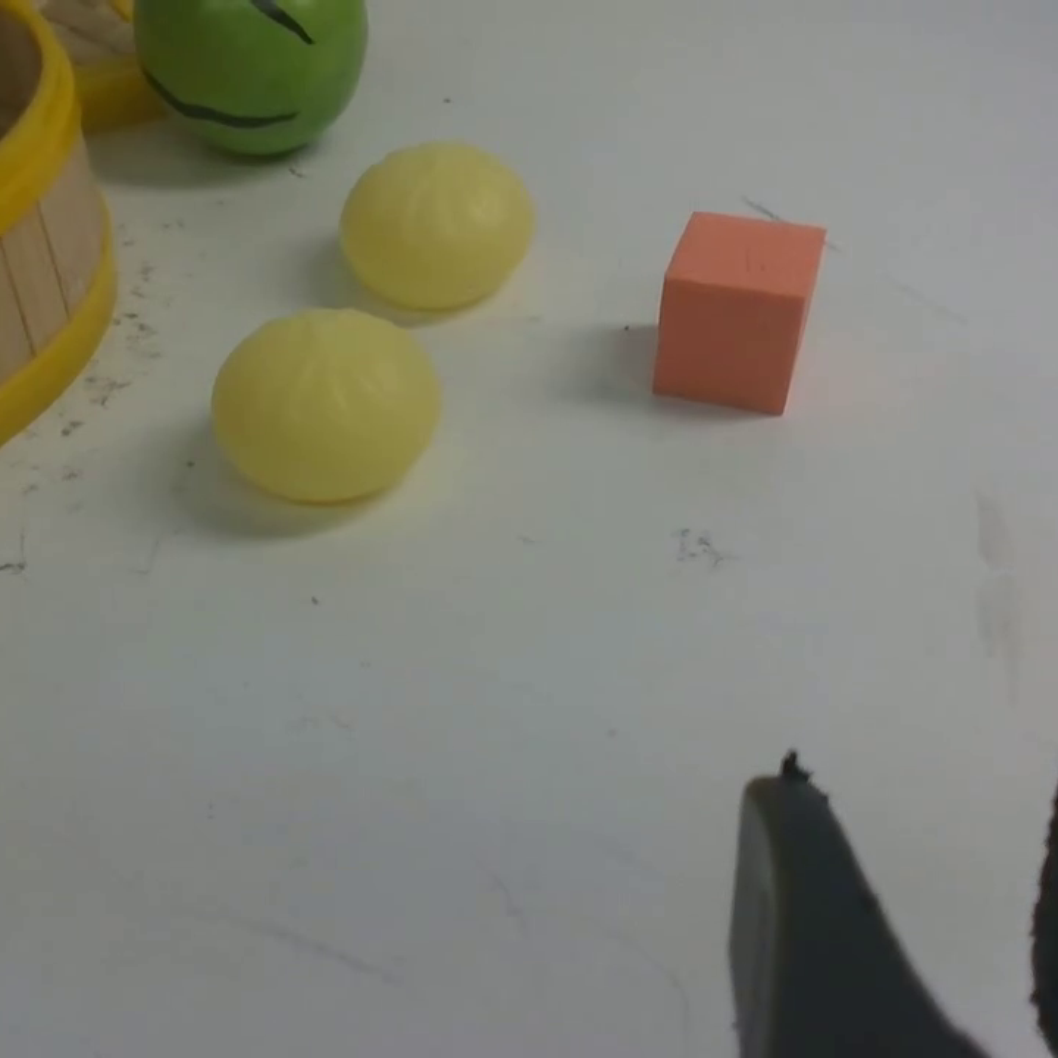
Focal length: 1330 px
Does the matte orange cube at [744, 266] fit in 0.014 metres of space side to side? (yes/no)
No
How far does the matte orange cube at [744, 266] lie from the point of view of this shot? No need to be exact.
13 inches
